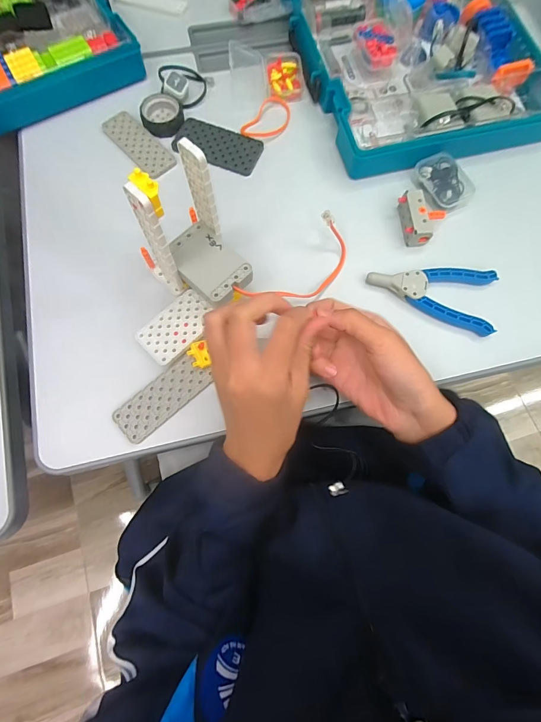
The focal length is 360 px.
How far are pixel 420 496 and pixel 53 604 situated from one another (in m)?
0.908

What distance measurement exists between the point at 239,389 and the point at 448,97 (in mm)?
417

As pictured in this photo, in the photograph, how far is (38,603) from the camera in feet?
2.646

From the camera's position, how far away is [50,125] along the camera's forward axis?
1.407 feet

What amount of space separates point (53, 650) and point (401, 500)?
0.921 m

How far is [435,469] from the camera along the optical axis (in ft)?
0.960

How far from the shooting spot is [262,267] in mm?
377

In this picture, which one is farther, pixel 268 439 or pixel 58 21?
pixel 58 21

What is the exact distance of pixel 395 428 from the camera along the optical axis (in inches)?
11.39

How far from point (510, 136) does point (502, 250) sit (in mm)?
188

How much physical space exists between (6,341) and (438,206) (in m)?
0.476

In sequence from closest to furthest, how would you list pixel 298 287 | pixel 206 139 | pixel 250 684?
1. pixel 250 684
2. pixel 298 287
3. pixel 206 139

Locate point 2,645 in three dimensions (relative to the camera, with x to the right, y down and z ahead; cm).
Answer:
(-58.9, 62.4, 78.1)

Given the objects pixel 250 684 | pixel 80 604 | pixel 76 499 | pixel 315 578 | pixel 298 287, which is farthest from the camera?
pixel 76 499

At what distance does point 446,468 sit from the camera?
0.285 metres

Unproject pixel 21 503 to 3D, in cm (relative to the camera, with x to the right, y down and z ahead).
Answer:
(-22.0, 12.6, 31.5)

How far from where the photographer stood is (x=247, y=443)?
0.881 ft

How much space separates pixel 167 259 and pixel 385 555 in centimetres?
30.5

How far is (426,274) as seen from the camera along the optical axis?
0.365 meters

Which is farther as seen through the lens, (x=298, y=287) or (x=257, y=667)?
(x=298, y=287)

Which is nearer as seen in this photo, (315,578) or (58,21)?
(315,578)

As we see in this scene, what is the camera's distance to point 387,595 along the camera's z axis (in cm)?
26.2

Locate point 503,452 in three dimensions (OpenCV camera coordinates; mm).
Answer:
(201, 79, 306)
